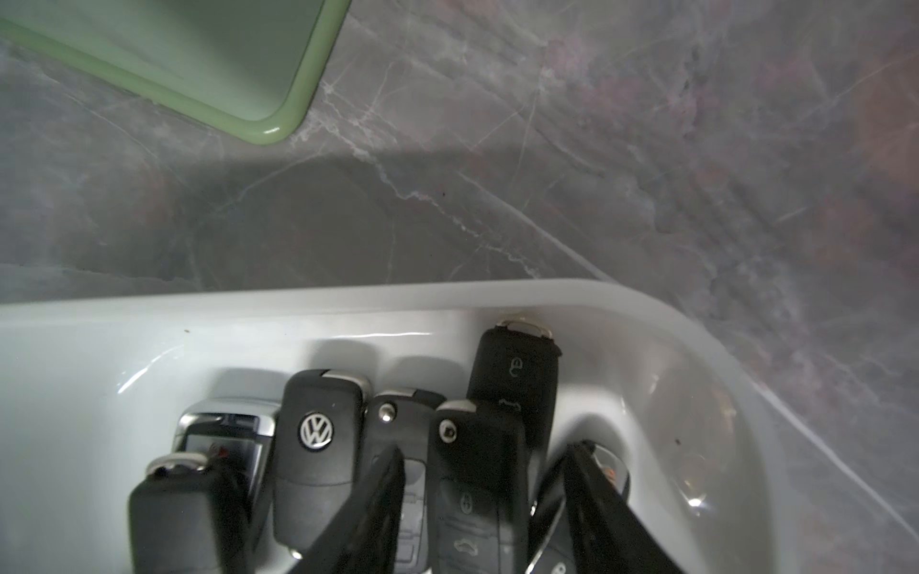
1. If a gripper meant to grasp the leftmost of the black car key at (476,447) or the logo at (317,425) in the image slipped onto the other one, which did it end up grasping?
the black car key
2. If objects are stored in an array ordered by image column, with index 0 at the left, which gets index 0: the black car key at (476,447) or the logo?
the logo
